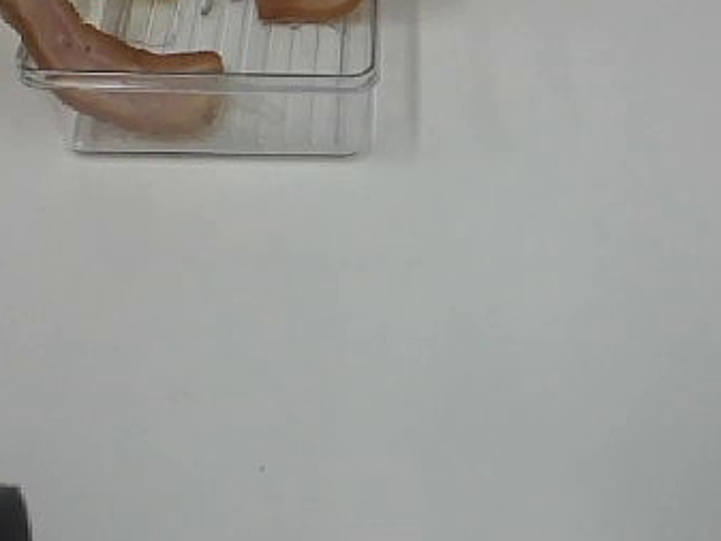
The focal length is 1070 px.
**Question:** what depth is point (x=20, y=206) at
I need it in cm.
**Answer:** About 41.7 cm from the camera.

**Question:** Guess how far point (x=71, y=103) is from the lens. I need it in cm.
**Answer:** The camera is 40.4 cm from point (x=71, y=103).

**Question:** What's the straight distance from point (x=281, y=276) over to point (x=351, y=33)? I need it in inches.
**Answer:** That's roughly 5.1 in.

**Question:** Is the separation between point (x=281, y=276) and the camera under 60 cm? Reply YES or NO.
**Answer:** YES

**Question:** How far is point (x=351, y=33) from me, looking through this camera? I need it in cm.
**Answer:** Point (x=351, y=33) sits about 46.7 cm away.

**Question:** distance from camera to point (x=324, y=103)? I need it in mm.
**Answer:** Its depth is about 402 mm.

